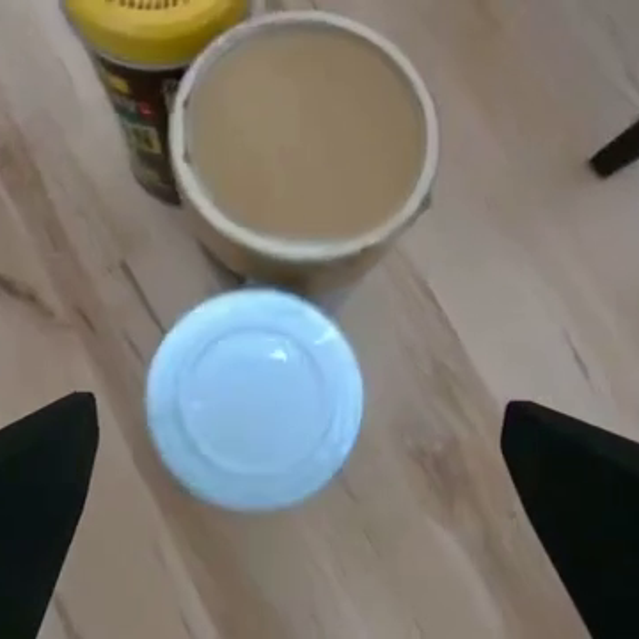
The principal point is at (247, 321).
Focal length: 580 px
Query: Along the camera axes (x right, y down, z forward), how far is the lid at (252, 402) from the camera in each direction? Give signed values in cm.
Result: (0.1, 1.6, 11.6)
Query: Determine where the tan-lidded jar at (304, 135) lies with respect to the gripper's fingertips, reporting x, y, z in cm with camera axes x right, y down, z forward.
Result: (0.1, -5.9, 1.6)
